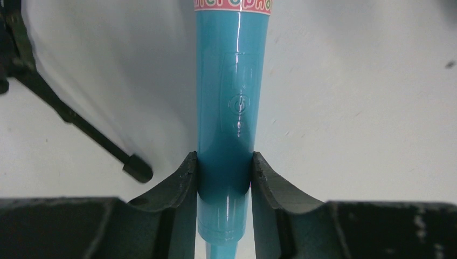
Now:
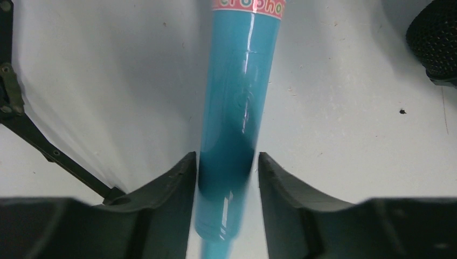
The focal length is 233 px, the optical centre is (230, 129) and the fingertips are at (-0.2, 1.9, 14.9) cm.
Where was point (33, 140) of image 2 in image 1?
[46, 99]
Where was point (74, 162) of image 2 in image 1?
[91, 126]
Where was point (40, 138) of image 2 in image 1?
[54, 97]
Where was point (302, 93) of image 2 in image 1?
[339, 45]
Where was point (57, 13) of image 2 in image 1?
out of view
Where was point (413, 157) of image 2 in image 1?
out of view
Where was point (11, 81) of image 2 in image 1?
[20, 33]
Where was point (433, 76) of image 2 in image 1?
out of view
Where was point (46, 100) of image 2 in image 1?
[58, 58]
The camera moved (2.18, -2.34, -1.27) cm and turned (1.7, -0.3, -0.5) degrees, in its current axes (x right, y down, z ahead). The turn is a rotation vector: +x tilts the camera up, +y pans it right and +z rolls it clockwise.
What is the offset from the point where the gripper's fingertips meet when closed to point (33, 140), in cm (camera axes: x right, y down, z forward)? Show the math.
Same point in image 1: (46, 99)
Lens distortion: small
With the camera's turn undone = (46, 99) rotated by (-1.7, 0.3, 0.5) degrees = (49, 105)
Shift in y = 105 - 140 = -35 px
Pixels from centre = 105 - 129 = -24 px
Depth = (focal length × move down - pixels from centre × move ahead) / shift = (233 × (-2.34) - (-24) × (-1.27)) / (-35) = (-545.22 - 30.48) / (-35) = -575.7 / (-35) = 16.4 cm
Right of the camera ≈ -14.1 cm
Down from the camera ≈ 0.8 cm
Offset = (right, down, depth) - fingertips = (-14.1, 0.8, 16.4) - (-0.2, 1.9, 14.9) = (-13.9, -1.1, 1.5) cm
Between the fingers? no
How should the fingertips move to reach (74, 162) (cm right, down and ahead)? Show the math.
Same point in image 1: (91, 126)
Lens distortion: small
With the camera's turn undone = (91, 126) rotated by (-1.7, 0.3, 0.5) degrees = (93, 132)
Shift in y = 132 - 162 = -30 px
Pixels from centre = 132 - 129 = 3 px
Depth = (focal length × move down - pixels from centre × move ahead) / shift = (233 × (-2.34) - 3 × (-1.27)) / (-30) = (-545.22 - (-3.81)) / (-30) = -541.41 / (-30) = 18.0 cm
Right of the camera ≈ -12.2 cm
Down from the camera ≈ 2.5 cm
Offset = (right, down, depth) - fingertips = (-12.2, 2.5, 18.0) - (-0.2, 1.9, 14.9) = (-12.0, 0.6, 3.1) cm
Between the fingers? no
